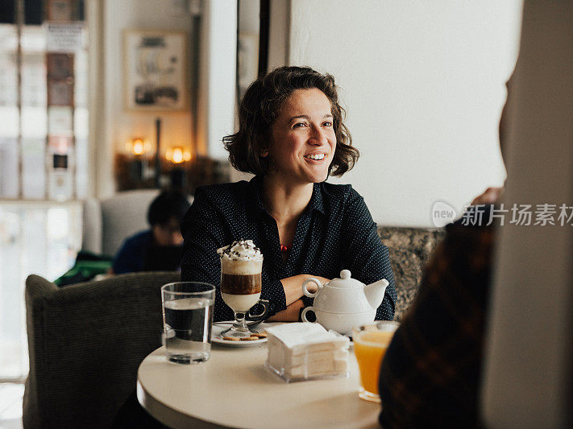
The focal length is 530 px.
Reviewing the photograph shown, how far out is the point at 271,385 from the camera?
2.85ft

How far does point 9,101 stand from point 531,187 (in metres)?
5.12

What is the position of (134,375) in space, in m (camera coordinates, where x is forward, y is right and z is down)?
(1.59, -0.45, 0.48)

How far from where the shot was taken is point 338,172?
1.82 metres

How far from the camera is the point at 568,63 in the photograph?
289mm

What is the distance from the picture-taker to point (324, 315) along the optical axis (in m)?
1.10

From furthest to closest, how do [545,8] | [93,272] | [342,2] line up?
[93,272] → [342,2] → [545,8]

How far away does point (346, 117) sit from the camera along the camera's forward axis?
2013 millimetres

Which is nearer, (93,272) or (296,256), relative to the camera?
(296,256)

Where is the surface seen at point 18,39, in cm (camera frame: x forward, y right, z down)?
(462, -231, -151)

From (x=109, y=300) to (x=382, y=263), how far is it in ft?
2.48

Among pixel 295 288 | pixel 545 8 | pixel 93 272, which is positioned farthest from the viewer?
pixel 93 272

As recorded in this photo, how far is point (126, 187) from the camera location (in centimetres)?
482

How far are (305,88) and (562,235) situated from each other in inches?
55.5

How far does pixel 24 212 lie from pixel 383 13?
3.73m

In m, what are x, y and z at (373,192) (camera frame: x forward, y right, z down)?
(2.06, 0.34, -0.08)

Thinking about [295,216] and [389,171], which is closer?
[295,216]

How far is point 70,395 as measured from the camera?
1429 millimetres

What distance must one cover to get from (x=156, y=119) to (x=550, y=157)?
4820 millimetres

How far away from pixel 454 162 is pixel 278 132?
815 millimetres

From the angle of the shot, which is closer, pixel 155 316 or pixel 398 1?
pixel 155 316

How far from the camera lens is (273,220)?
157 cm

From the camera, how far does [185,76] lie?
4.88 m
